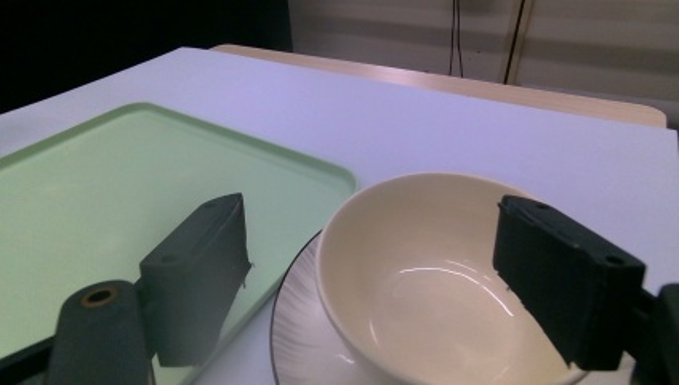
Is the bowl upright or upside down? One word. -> Upright
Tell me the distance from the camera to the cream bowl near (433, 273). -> 209mm.
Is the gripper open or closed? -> It is open
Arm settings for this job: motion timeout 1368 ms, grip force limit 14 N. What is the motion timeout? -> 1368 ms
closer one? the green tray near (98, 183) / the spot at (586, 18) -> The green tray near (98, 183).
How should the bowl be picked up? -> Gently, by its rim
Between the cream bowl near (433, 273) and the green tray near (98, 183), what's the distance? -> 329mm.
